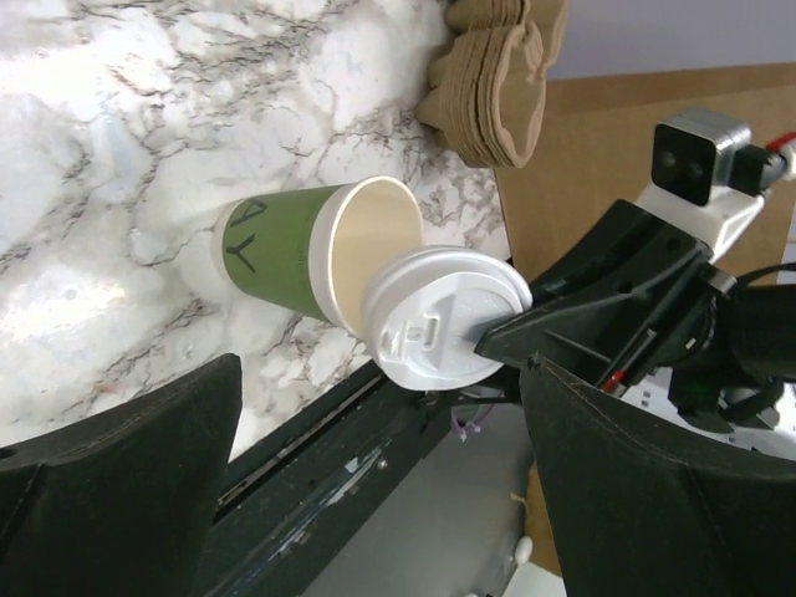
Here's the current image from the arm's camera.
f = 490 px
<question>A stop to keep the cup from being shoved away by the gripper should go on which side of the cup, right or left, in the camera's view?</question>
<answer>left</answer>
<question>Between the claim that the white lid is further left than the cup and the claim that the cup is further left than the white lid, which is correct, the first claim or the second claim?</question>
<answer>the second claim</answer>
